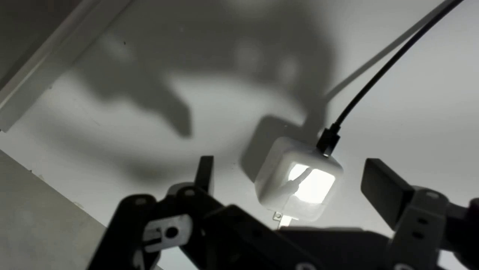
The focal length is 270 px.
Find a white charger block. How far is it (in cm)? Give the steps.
Location: (300, 173)
Edges: (263, 163), (330, 197)
Size in pixels = sqrt((330 - 263)^2 + (197 - 163)^2) = 75 px
Actual size ≈ 4.8 cm
Distance from the camera = focal length * actual size / size in pixels = 270 * 4.8 / 75 = 17.3 cm
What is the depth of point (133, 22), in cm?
16.5
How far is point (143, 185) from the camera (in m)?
0.203
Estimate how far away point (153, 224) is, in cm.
10.2
